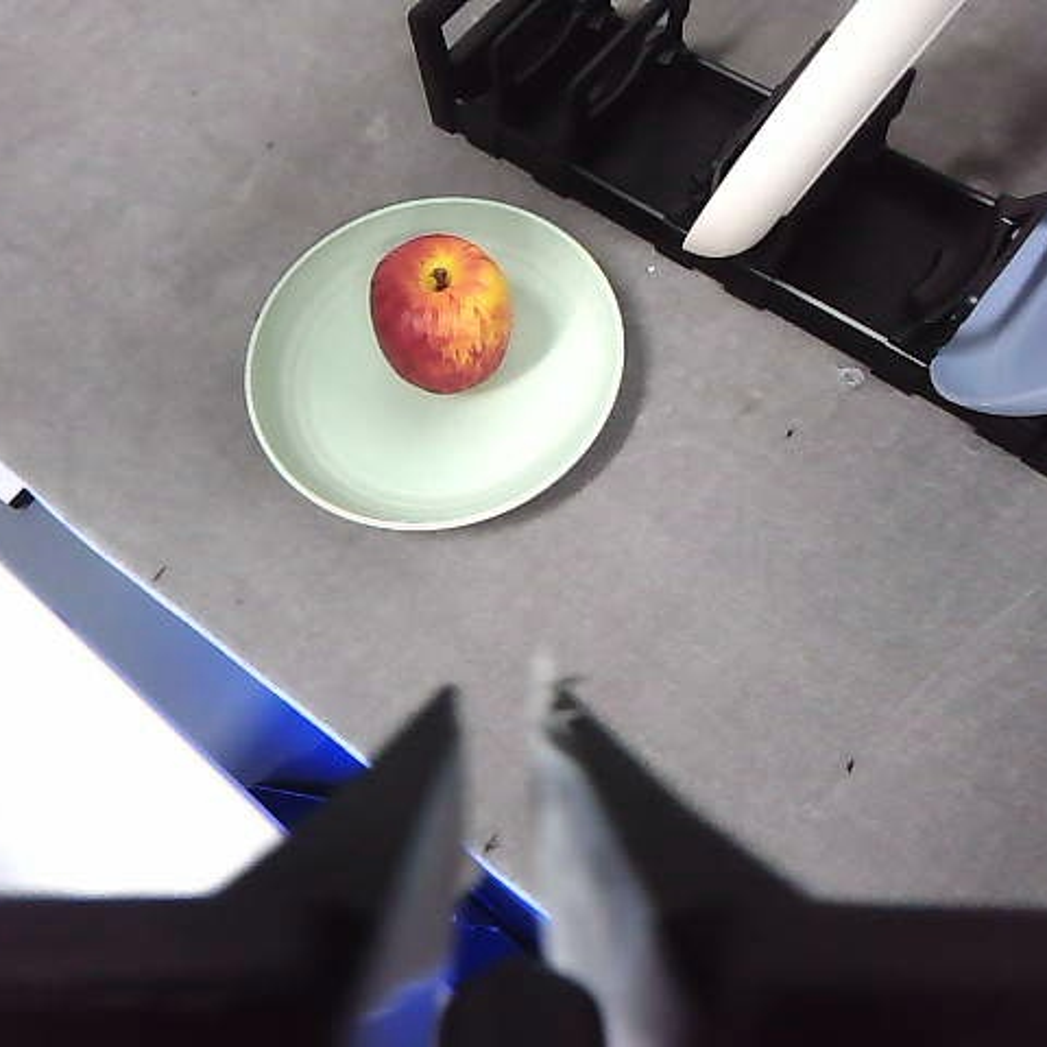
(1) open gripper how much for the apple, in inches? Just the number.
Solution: 2.7
